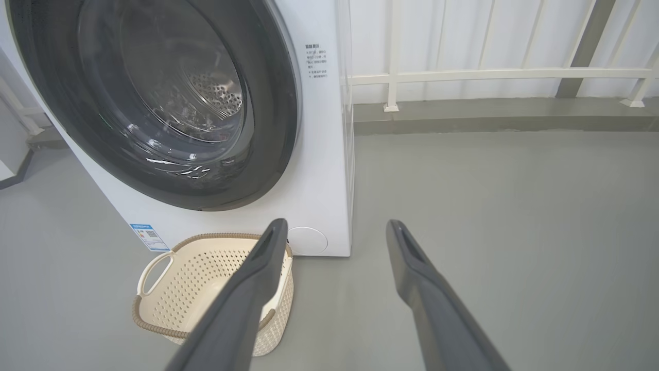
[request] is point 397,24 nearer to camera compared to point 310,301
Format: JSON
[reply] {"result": false}
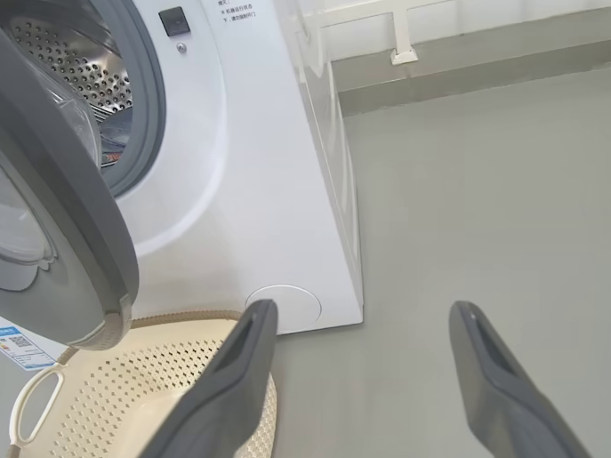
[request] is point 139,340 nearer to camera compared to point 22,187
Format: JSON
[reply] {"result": false}
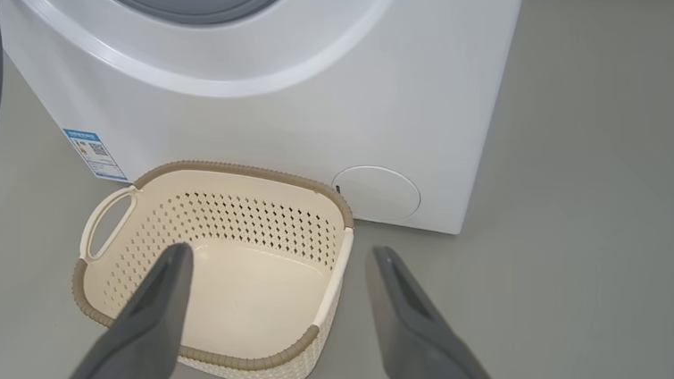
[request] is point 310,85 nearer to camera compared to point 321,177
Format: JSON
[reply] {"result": true}
